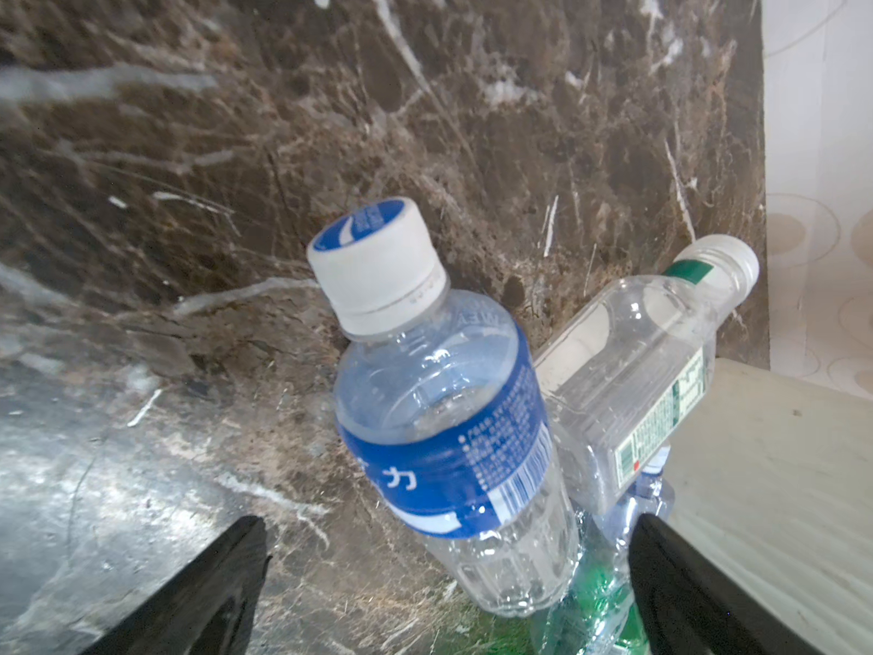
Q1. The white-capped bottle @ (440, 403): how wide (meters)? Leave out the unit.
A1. 0.056

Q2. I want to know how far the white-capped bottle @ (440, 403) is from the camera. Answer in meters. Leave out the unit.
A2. 0.091

